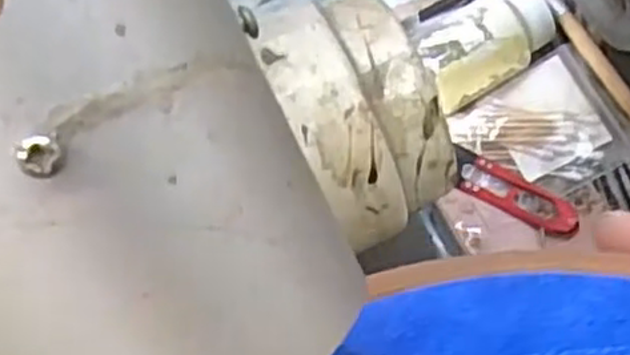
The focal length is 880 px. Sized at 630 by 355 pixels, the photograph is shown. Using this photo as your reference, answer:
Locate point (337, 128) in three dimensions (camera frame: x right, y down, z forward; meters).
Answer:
(0.008, -0.017, 0.304)

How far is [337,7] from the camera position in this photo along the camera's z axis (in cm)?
32.7

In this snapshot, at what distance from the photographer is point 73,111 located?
10.3 cm

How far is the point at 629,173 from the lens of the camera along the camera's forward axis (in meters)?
0.484

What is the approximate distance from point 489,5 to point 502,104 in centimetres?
5.7

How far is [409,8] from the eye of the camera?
0.549 m

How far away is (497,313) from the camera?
173mm

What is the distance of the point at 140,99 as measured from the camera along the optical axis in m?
0.108

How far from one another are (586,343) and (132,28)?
0.107m

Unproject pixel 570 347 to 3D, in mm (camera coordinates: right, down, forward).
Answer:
(50, 34, 167)

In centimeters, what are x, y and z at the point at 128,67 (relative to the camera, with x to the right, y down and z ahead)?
(-2.1, -1.3, 10.7)

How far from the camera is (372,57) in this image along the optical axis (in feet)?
1.028

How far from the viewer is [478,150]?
500 millimetres

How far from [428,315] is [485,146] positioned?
334mm

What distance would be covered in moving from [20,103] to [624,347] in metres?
0.119

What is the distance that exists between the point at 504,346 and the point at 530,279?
1.7 centimetres

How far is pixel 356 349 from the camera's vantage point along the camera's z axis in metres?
0.175

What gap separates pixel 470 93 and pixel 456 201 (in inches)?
2.49
